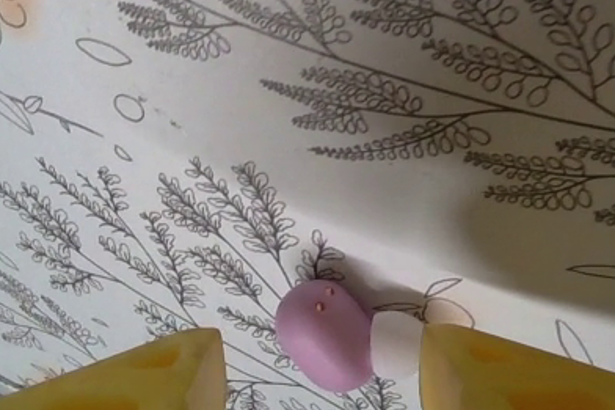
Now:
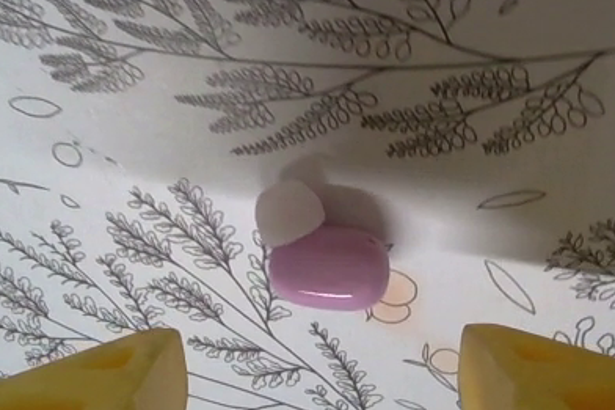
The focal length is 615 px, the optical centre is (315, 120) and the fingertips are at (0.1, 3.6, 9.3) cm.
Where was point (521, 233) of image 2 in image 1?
[607, 305]
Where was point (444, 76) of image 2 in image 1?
[576, 134]
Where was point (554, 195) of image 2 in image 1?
out of view
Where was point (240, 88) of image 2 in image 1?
[338, 90]
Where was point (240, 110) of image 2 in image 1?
[332, 111]
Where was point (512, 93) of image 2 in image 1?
out of view
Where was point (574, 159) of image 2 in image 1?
out of view
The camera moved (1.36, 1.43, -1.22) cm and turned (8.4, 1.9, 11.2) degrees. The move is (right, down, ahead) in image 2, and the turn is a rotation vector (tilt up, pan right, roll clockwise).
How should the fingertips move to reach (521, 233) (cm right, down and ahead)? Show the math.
In image 1: (607, 305)
Lens distortion: small
Without the rotation = (607, 305) rotated by (-8.4, -1.9, -11.2) degrees = (636, 342)
Disparity in x = 636 - 521 = 115 px
Pixels from centre = 636 - 315 = 321 px
Depth = (focal length × move right - pixels from centre × move ahead) / disparity = (615 × 1.36 - 321 × (-1.22)) / 115 = (836.4 - (-391.62)) / 115 = 1228.02 / 115 = 10.7 cm
Right of the camera = (x - centre x) × depth / focal length = (521 - 315) × 10.7 / 615 = 3.6 cm
Down from the camera = (y - centre y) × depth / focal length = (233 - 120) × 10.7 / 615 = 2.0 cm
From the fingertips = (right, down, depth) - fingertips = (3.6, 2.0, 10.7) - (0.1, 3.6, 9.3) = (3.5, -1.6, 1.4) cm
If I closed now, would that point be between the fingertips? no
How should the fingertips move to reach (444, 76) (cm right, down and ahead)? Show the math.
In image 1: (576, 134)
Lens distortion: small
Without the rotation = (576, 134) rotated by (-8.4, -1.9, -11.2) degrees = (561, 175)
Disparity in x = 561 - 444 = 117 px
Pixels from centre = 561 - 315 = 246 px
Depth = (focal length × move right - pixels from centre × move ahead) / disparity = (615 × 1.36 - 246 × (-1.22)) / 117 = (836.4 - (-300.12)) / 117 = 1136.52 / 117 = 9.7 cm
Right of the camera = (x - centre x) × depth / focal length = (444 - 315) × 9.7 / 615 = 2.0 cm
Down from the camera = (y - centre y) × depth / focal length = (76 - 120) × 9.7 / 615 = -0.7 cm
From the fingertips = (right, down, depth) - fingertips = (2.0, -0.7, 9.7) - (0.1, 3.6, 9.3) = (1.9, -4.3, 0.4) cm
If I closed now, would that point be between the fingertips? no
